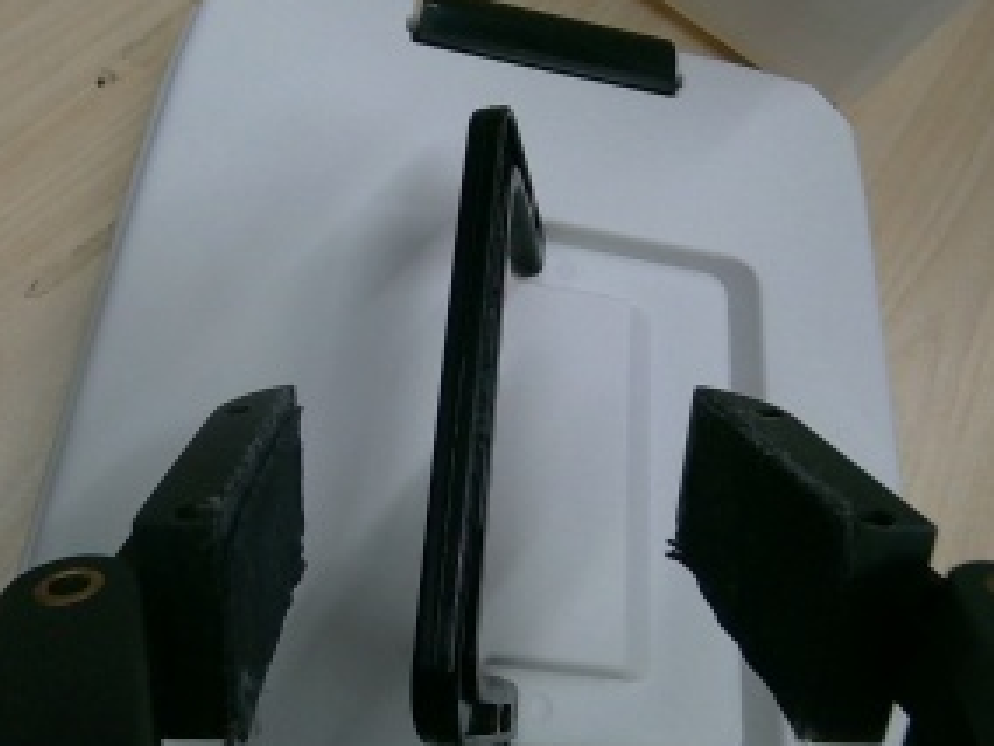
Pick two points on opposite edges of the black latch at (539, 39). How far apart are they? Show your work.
Real size ~ 6.9 cm
Endpoints: (416, 13), (676, 70)
Size in pixels = sqrt((676 - 416)**2 + (70 - 13)**2) = 266 px
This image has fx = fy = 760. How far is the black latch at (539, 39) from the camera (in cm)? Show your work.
Depth = focal length * real size / size in pixels = 760 * 6.9 / 266 = 19.7 cm
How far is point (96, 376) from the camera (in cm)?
15.0
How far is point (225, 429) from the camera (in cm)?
9.1
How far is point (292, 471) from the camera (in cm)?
9.7
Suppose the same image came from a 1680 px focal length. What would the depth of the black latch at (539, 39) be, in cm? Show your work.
Depth = focal length * real size / size in pixels = 1680 * 6.9 / 266 = 43.6 cm
